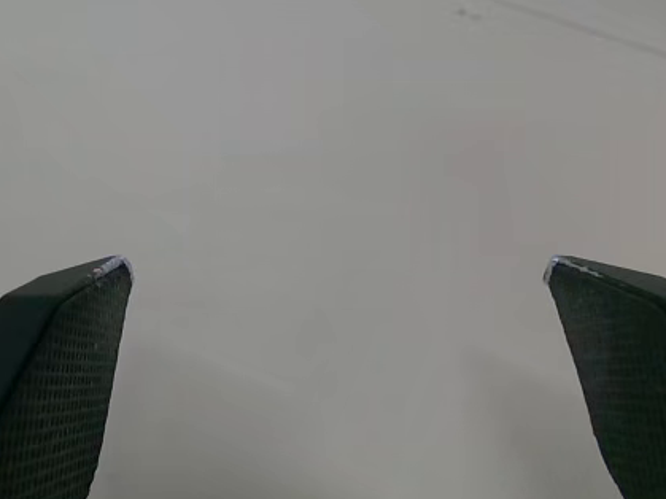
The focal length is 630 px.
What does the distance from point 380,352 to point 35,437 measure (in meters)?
0.076

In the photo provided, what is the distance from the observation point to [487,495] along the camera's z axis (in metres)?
0.111

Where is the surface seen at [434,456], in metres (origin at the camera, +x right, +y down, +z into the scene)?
(0.018, 0.037, 0.115)

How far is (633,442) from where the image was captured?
8.2 centimetres

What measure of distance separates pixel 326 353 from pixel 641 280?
0.063m

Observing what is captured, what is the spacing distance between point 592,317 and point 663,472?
0.078 feet

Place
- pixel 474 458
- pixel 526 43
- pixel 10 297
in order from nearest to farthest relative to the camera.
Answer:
pixel 10 297, pixel 474 458, pixel 526 43

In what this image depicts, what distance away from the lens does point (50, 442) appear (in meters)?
0.068

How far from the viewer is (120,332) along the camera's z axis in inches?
3.71

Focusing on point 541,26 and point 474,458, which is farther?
point 541,26

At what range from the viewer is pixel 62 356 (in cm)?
7.2

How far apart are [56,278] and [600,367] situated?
77 millimetres

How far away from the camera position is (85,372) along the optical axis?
8.0 centimetres

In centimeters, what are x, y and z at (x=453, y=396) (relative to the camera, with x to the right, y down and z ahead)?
(2.3, 2.9, 12.6)

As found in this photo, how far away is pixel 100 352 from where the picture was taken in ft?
0.283

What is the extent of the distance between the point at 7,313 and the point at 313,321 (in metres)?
0.072

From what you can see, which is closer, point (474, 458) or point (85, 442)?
point (85, 442)

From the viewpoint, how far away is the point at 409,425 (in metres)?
0.119

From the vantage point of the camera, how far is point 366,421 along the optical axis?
0.118 metres

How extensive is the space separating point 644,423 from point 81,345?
2.80 inches

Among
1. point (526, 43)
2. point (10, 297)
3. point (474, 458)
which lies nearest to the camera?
point (10, 297)

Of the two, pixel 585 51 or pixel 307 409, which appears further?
pixel 585 51

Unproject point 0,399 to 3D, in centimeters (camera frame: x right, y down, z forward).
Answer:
(-3.2, 1.5, 5.9)
